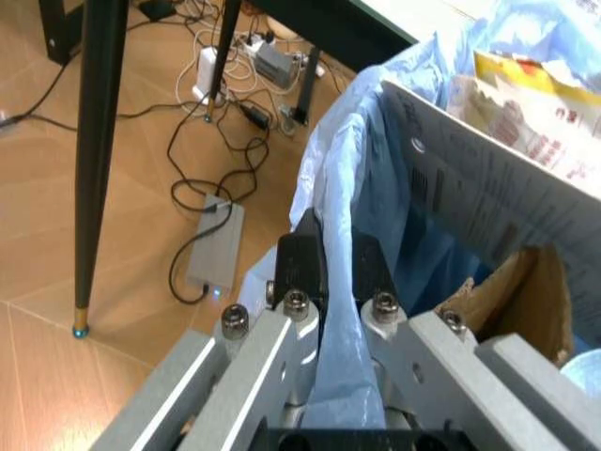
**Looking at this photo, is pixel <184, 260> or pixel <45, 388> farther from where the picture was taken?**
pixel <184, 260>

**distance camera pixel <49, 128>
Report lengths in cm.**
about 94.0 cm

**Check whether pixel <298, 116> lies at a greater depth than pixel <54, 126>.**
yep

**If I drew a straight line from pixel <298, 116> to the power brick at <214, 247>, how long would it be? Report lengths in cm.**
about 60.6 cm

